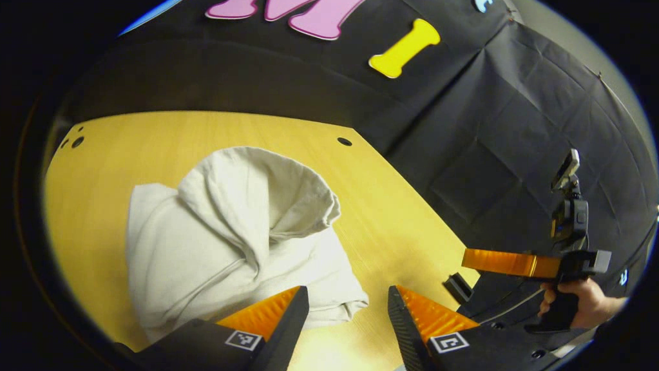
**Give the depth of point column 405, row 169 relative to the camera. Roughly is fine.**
about 76 centimeters

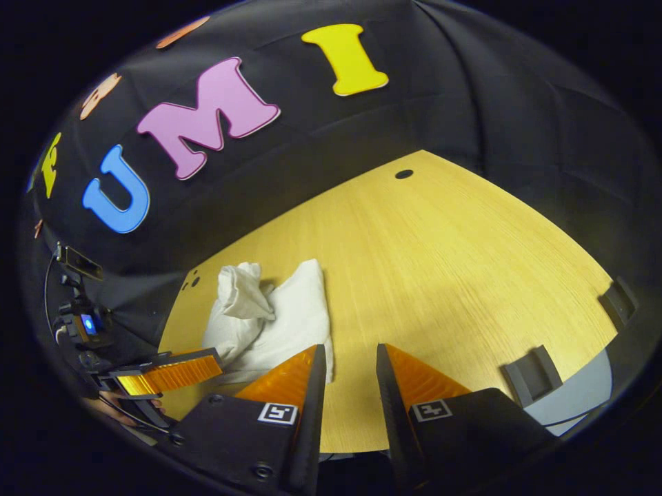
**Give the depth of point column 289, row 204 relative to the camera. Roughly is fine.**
about 73 centimeters

